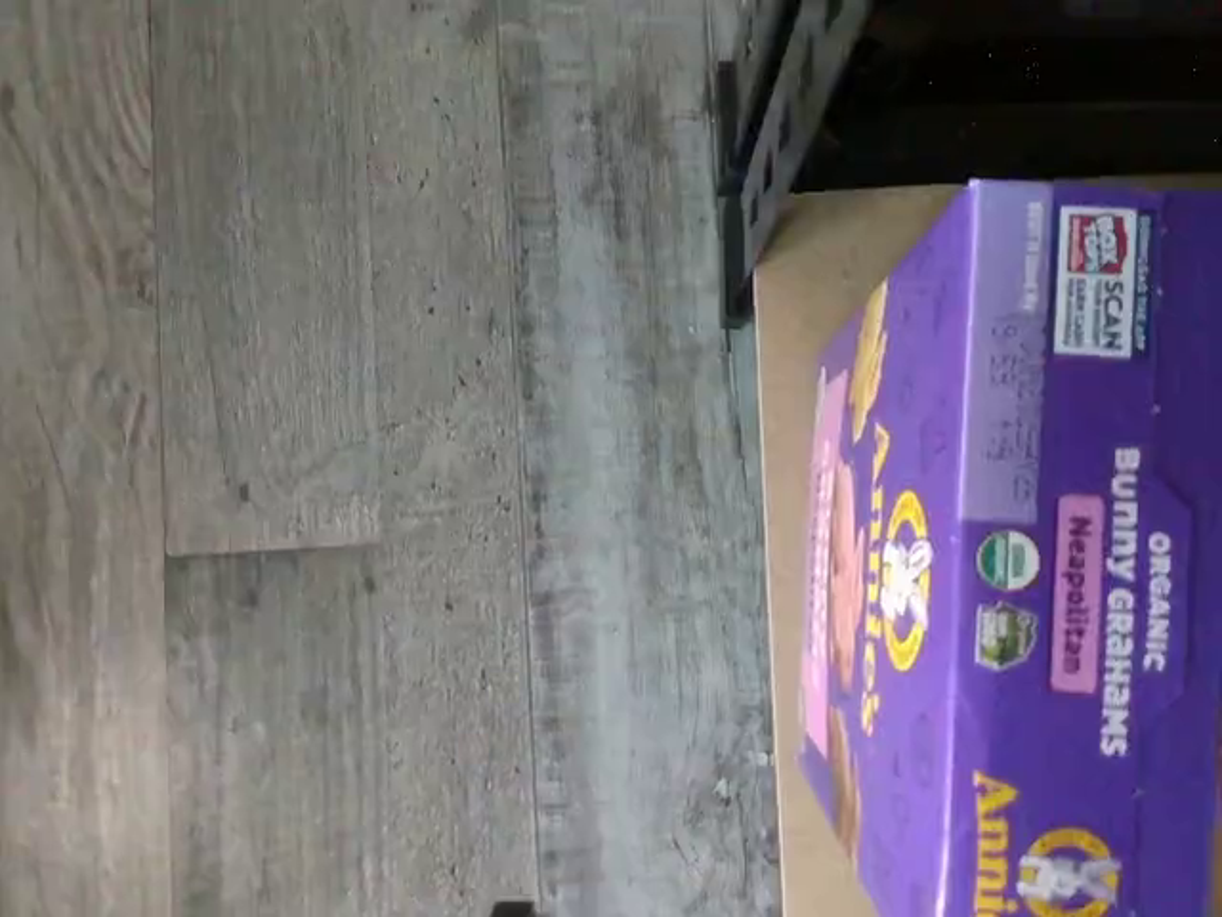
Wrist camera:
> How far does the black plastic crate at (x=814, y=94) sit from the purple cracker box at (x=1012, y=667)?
Close to 13.9 cm.
